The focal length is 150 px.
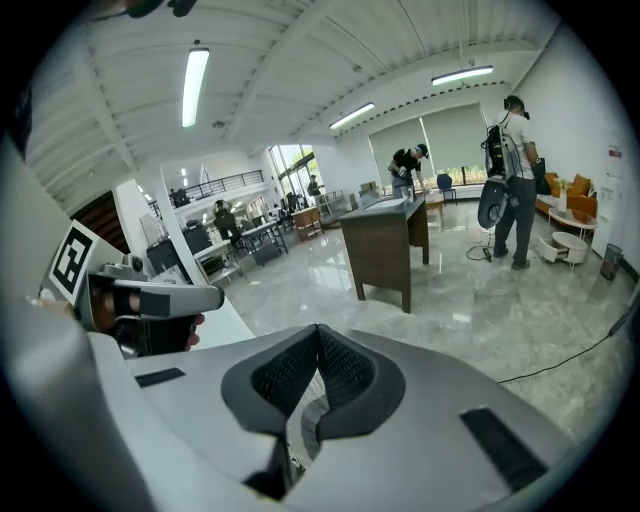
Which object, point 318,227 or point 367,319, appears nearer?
point 367,319

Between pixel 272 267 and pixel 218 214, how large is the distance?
1.971m

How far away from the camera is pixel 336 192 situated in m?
5.642

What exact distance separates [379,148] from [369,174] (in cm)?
92.9

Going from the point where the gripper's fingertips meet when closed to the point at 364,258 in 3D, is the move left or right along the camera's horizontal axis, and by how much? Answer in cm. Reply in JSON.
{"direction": "right", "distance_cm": 33.1}

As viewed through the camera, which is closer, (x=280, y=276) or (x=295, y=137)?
(x=280, y=276)

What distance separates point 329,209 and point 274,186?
247.0 cm

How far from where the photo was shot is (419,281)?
4.093ft

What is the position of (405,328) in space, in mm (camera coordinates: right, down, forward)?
(582, 526, 880)

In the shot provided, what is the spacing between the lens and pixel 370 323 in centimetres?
103.5

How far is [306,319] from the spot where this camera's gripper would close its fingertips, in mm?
1314

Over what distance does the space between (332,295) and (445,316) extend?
1017 millimetres

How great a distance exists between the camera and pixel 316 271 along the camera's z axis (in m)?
2.134

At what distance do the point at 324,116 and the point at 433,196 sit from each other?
2.972 metres

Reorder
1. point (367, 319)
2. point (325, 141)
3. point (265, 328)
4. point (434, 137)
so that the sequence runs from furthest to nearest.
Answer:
1. point (325, 141)
2. point (434, 137)
3. point (265, 328)
4. point (367, 319)

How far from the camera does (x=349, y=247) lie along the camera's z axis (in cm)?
112.2

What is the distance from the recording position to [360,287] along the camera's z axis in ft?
4.057

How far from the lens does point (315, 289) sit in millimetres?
1712

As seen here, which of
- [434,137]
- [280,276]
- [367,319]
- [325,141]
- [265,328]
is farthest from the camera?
[325,141]

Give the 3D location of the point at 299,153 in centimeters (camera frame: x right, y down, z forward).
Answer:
(-84.0, -399.0, 545.0)

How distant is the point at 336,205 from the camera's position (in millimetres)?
5549

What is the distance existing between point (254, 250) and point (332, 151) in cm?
465.4

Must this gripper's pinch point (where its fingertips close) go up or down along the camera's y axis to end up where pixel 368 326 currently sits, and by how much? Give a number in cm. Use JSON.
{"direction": "down", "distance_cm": 50.0}

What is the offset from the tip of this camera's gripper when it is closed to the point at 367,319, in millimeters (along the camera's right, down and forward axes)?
(374, 475, 974)

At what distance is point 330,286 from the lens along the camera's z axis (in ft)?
5.501

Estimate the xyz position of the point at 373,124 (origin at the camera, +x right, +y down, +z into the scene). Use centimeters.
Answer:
(167.7, -400.3, 374.5)
